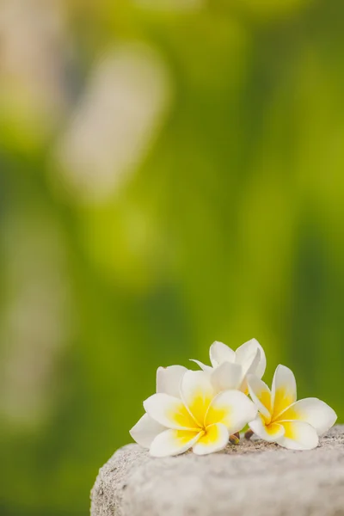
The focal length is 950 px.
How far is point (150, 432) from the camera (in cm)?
61.2
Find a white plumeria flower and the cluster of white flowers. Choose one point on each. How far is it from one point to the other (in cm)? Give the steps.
White plumeria flower: pixel (192, 418), depth ≈ 59.5 cm
Cluster of white flowers: pixel (228, 406), depth ≈ 58.7 cm
Gap across the image ≈ 2.4 cm
Depth gap = 59.5 − 58.7 = 0.8 cm
Distance = √(gap across the image² + depth gap²) = √(2.4² + 0.8²) = 2.5 cm
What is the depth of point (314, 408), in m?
0.62
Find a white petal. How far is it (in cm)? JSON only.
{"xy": [311, 414], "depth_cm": 61.9}
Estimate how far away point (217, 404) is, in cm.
59.0
